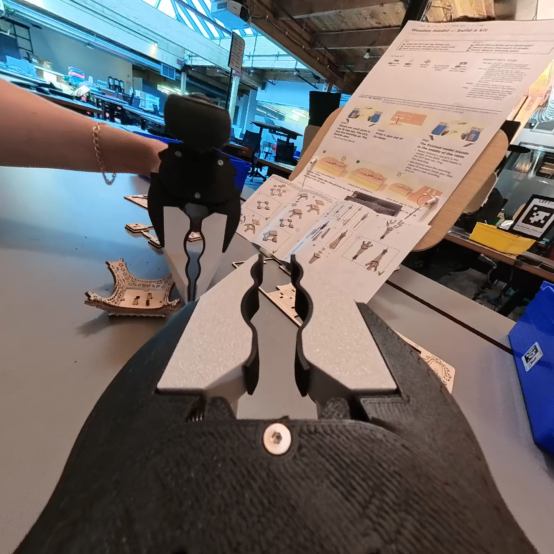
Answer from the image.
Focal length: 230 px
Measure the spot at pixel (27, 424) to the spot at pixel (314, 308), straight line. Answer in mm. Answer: 180 mm
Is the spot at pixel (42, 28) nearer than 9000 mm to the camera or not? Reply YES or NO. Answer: YES
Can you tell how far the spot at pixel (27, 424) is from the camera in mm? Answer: 134 mm
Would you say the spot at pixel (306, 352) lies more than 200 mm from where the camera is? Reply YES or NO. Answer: NO
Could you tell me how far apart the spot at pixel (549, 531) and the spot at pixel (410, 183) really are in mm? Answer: 424 mm
